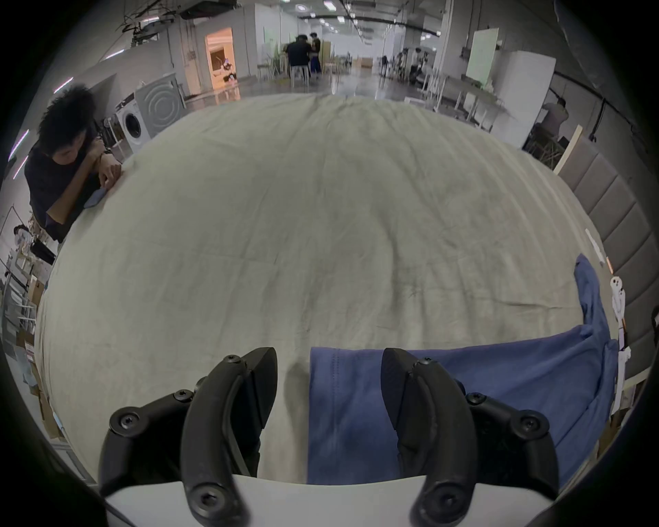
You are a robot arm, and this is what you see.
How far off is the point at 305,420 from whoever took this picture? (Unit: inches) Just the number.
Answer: 3.9
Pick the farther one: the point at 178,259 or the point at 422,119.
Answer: point at 422,119
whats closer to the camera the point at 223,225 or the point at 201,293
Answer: point at 201,293
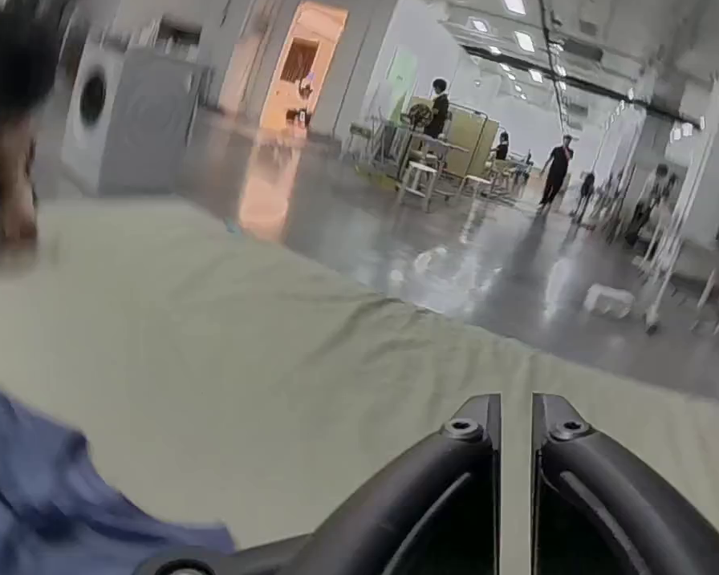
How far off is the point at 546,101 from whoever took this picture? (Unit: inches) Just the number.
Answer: 254.4
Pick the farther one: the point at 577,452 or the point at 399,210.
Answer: point at 399,210
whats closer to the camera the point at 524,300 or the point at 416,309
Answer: point at 416,309
